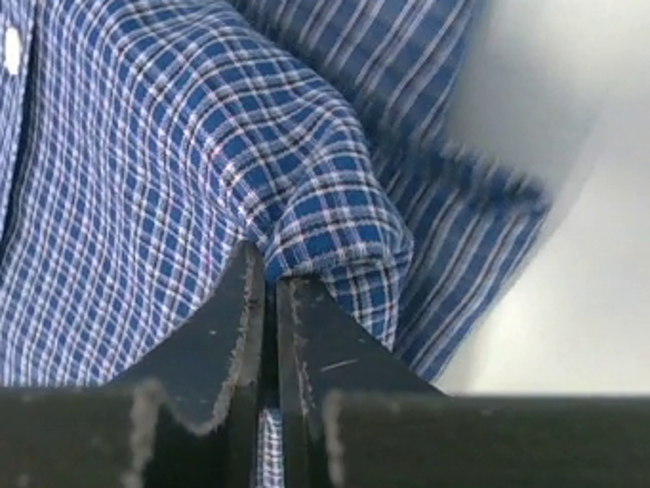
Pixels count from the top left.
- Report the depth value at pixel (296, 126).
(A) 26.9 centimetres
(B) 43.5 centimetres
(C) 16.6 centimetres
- C
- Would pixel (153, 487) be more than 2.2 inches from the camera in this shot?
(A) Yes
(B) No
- B
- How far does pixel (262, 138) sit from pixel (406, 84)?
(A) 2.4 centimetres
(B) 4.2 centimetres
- B
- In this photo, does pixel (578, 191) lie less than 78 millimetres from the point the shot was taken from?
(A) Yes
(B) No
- B
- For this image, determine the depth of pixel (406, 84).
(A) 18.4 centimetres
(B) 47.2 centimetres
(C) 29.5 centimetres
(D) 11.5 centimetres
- A
